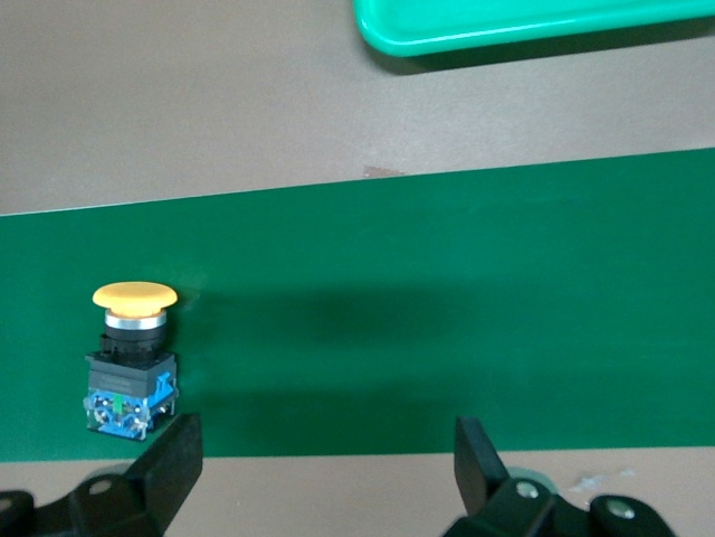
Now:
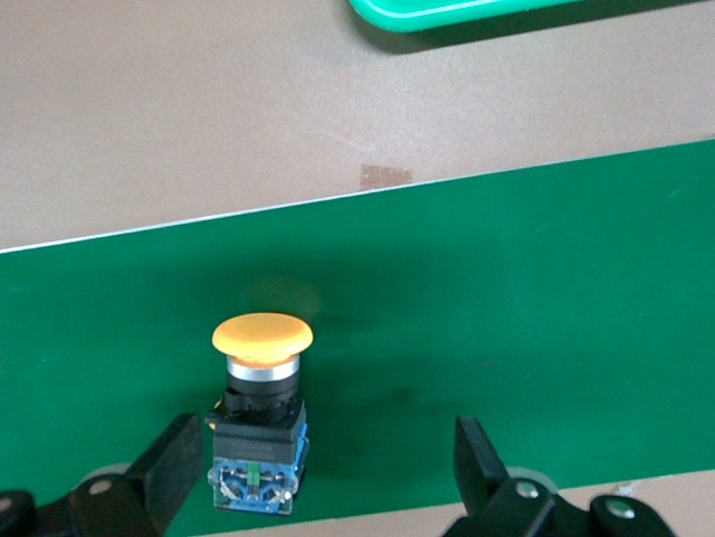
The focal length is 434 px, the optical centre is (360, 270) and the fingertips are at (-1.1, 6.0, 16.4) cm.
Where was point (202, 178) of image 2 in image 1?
[231, 168]
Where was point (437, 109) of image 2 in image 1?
[431, 122]
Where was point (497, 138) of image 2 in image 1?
[483, 150]
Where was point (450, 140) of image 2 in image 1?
[441, 149]
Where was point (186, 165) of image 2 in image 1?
[219, 156]
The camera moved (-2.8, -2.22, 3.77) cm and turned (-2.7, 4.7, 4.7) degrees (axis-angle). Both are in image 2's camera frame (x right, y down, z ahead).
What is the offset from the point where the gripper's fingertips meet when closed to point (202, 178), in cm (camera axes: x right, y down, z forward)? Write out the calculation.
Match in image 1: (231, 168)
Lens distortion: small
Without the rotation = (231, 168) rotated by (2.7, -4.7, -4.7) degrees = (180, 156)
Parallax in x = 180 - 202 = -22 px
Pixels from centre = 180 - 360 = -180 px
Depth = (focal length · move right - pixels from centre · move ahead) / parallax = (434 · (-2.8) - (-180) · 3.77) / (-22) = (-1215.2 - (-678.6)) / (-22) = -536.6 / (-22) = 24.4 cm
Right of the camera = (x - centre x) · depth / focal length = (202 - 360) · 24.4 / 434 = -8.9 cm
Down from the camera = (y - centre y) · depth / focal length = (178 - 270) · 24.4 / 434 = -5.2 cm
From the fingertips = (right, down, depth) - fingertips = (-8.9, -5.2, 24.4) - (-1.1, 6.0, 16.4) = (-7.8, -11.2, 8.0) cm
Between the fingers? no
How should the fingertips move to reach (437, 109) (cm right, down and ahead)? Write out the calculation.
Match in image 1: (431, 122)
Lens distortion: small
Without the rotation = (431, 122) rotated by (2.7, -4.7, -4.7) degrees = (383, 96)
Parallax in x = 383 - 437 = -54 px
Pixels from centre = 383 - 360 = 23 px
Depth = (focal length · move right - pixels from centre · move ahead) / parallax = (434 · (-2.8) - 23 · 3.77) / (-54) = (-1215.2 - 86.71) / (-54) = -1301.91 / (-54) = 24.1 cm
Right of the camera = (x - centre x) · depth / focal length = (437 - 360) · 24.1 / 434 = 4.3 cm
Down from the camera = (y - centre y) · depth / focal length = (109 - 270) · 24.1 / 434 = -8.9 cm
From the fingertips = (right, down, depth) - fingertips = (4.3, -8.9, 24.1) - (-1.1, 6.0, 16.4) = (5.4, -14.9, 7.7) cm
Between the fingers? no
